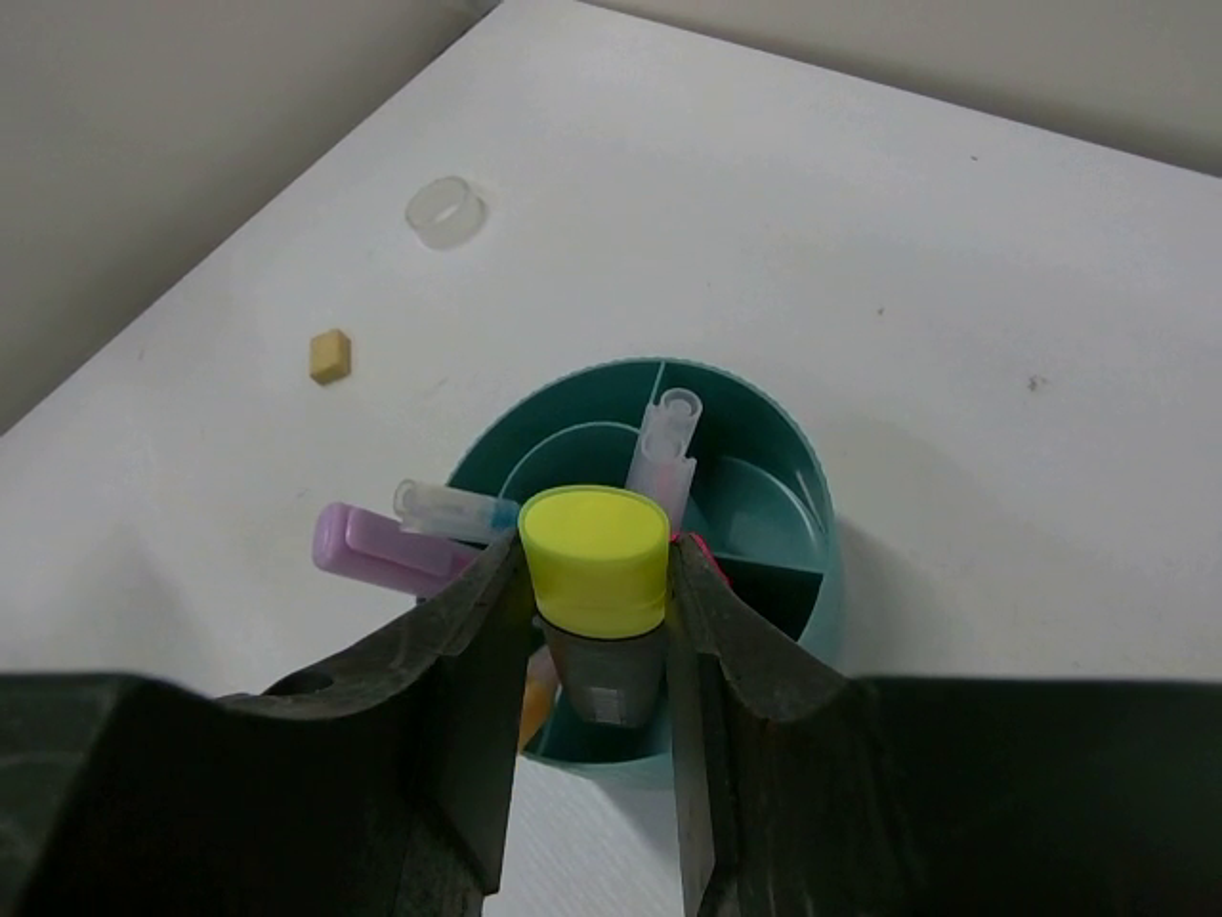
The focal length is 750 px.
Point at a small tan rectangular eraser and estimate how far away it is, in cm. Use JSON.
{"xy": [329, 348], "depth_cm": 48.5}
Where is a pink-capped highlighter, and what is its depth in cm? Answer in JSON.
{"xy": [363, 545], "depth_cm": 23.6}
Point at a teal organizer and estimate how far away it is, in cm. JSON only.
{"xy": [760, 501], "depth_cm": 32.0}
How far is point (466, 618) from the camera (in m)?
0.099
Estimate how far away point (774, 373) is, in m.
0.379
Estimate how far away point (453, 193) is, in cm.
51.9
